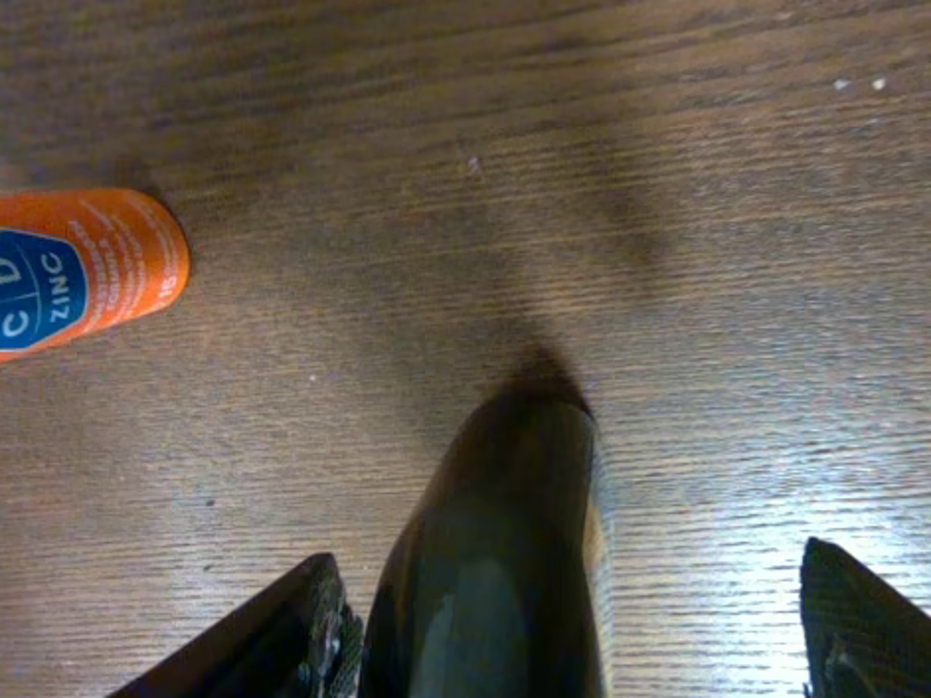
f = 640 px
Operator: Along the gripper's pointing direction, how far is the fingertip plane from the orange bottle in millimeters?
Robot: About 32 mm.
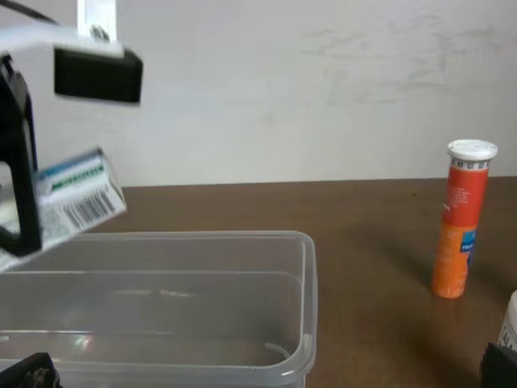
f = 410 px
Operator: Along the gripper's pointing direction, how far is the fingertip plane from the container at (170, 315) in millimeters?
Robot: About 207 mm.
